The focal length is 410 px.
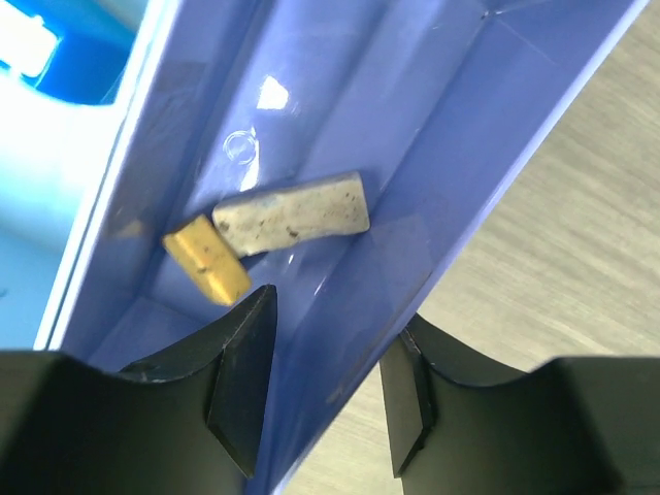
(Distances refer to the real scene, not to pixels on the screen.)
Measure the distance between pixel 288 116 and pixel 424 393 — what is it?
0.103 meters

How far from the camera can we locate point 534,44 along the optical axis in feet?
0.314

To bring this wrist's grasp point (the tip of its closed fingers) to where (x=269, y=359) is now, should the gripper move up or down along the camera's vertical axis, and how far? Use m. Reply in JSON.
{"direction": "down", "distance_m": 0.019}

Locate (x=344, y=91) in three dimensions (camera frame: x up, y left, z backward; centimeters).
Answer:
(5.3, -0.5, -13.8)

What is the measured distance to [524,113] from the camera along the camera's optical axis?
87 millimetres

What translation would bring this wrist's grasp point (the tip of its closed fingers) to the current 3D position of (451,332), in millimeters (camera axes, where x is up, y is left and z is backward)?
(-20, -56, -31)

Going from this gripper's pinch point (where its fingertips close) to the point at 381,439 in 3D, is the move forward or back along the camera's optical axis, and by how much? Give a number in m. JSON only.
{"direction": "forward", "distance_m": 0.058}

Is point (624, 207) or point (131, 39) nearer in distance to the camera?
point (131, 39)

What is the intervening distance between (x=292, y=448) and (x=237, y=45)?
12.3 cm

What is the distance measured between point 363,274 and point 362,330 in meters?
0.024

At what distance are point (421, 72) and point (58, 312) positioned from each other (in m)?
0.128

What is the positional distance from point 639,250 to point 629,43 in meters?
0.081

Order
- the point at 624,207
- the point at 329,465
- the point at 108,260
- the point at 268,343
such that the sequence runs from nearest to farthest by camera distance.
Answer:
the point at 108,260, the point at 268,343, the point at 624,207, the point at 329,465

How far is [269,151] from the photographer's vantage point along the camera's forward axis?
14.4cm

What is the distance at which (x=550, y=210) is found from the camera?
0.159 m

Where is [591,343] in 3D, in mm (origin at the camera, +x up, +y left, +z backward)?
(-44, -119, -183)

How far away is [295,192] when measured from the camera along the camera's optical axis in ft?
0.462

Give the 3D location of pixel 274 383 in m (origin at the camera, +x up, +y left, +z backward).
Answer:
(-0.054, 0.022, -0.160)

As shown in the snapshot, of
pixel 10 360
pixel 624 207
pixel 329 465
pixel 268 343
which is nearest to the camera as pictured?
pixel 10 360

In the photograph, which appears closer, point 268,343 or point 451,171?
point 451,171

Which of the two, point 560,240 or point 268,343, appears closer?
point 268,343

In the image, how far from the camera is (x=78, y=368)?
39 millimetres

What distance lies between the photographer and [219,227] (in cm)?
14.4

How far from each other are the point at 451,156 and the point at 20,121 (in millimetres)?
151

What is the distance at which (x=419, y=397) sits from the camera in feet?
0.251

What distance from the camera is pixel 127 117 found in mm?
80

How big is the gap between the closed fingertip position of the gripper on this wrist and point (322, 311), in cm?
0.6
